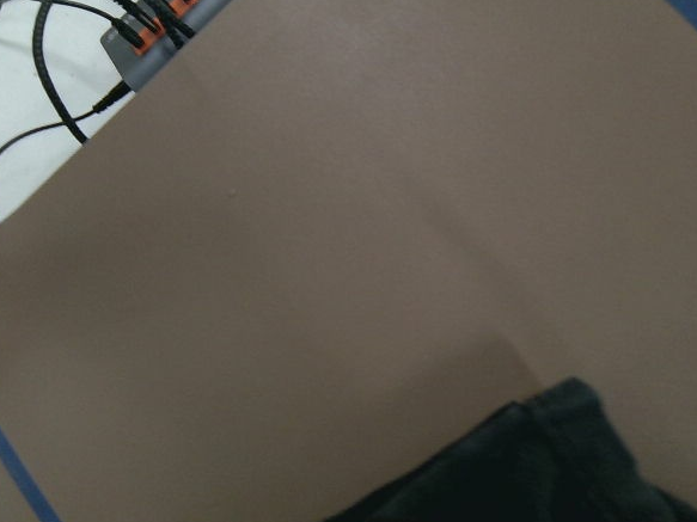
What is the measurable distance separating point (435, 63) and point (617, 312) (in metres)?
0.14

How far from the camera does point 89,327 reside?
293 millimetres

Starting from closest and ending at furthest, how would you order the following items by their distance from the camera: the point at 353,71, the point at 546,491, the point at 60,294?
1. the point at 546,491
2. the point at 353,71
3. the point at 60,294

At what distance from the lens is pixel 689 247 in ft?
0.80

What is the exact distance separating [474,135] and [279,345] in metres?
0.14

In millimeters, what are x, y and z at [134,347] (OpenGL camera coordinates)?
(-111, -45, -288)

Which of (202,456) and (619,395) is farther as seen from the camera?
(202,456)

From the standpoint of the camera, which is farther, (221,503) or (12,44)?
(12,44)

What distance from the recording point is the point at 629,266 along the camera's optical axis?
24.9 centimetres

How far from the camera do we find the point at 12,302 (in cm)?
30.1

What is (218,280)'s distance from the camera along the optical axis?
0.925 ft

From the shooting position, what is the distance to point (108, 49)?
38.5 cm

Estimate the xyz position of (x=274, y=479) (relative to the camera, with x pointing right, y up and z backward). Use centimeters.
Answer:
(-3.6, -10.7, -27.2)

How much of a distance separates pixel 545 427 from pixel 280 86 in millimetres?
206

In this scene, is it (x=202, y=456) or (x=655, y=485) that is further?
(x=202, y=456)

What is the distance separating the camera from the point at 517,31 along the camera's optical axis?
26.2 cm

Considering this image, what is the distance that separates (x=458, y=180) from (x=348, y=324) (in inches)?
3.43

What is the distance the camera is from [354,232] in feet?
0.89

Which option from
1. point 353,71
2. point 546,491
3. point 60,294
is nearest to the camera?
point 546,491

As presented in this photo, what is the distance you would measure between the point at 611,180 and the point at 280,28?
179mm

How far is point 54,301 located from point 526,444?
248 millimetres

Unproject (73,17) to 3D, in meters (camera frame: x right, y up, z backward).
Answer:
(-0.211, 0.187, -0.419)

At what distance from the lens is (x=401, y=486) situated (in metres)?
0.26
